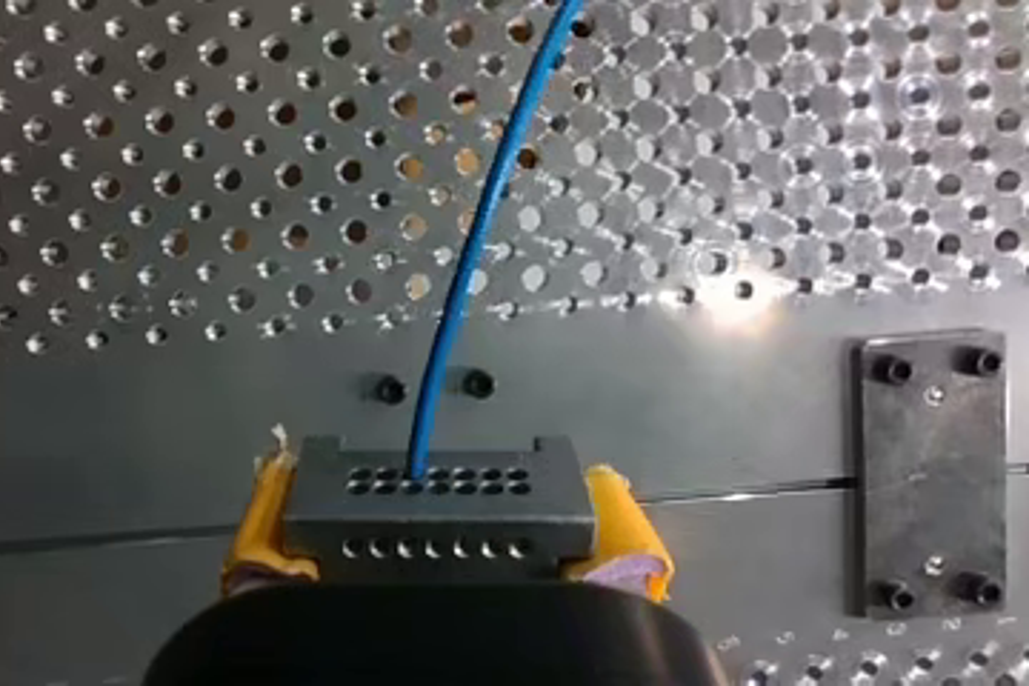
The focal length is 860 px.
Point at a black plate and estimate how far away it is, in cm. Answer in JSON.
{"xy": [933, 478], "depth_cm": 29.7}
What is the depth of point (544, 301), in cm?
29.3
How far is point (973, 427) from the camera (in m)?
0.295
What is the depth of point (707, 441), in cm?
30.0
